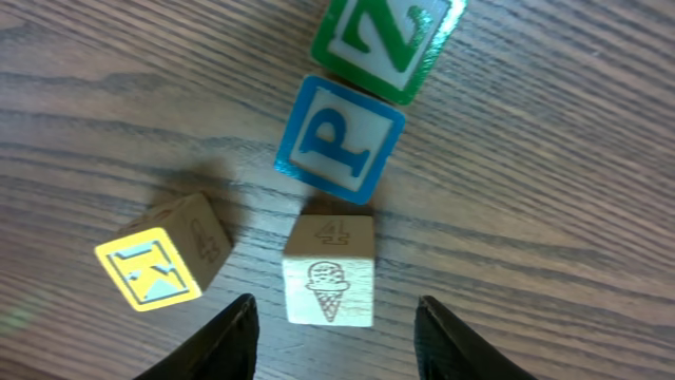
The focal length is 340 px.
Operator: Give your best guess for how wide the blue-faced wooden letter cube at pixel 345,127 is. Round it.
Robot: 3 cm
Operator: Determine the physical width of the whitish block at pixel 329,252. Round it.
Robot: 3 cm
